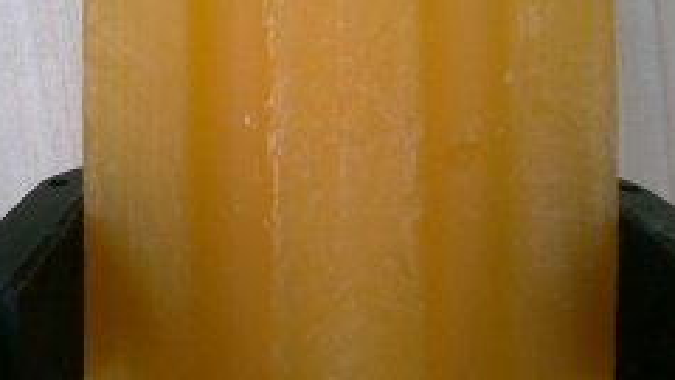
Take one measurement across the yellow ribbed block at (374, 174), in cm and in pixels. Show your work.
True size ≈ 6.7 cm
Edge pixels: (85, 174), (614, 174)
Size in pixels = 614 − 85 = 529 px
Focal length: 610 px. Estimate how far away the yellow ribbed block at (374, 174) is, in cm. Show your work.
Depth = focal length × true size / size in pixels = 610 × 6.7 / 529 = 7.7 cm
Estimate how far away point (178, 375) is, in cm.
7.7
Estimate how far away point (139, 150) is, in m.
0.077
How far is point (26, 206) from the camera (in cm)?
8.1
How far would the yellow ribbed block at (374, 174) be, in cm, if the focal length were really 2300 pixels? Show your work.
Depth = focal length × true size / size in pixels = 2300 × 6.7 / 529 = 29.1 cm
